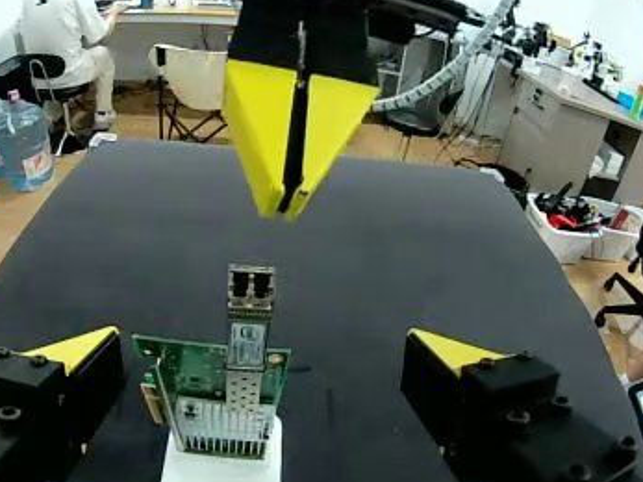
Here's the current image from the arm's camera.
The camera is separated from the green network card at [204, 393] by 17.2cm.
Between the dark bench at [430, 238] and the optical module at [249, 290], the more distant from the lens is the dark bench.
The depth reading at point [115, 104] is 243.4cm.
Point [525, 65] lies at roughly 174.0cm from the camera.
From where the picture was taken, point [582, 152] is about 165.5cm away.
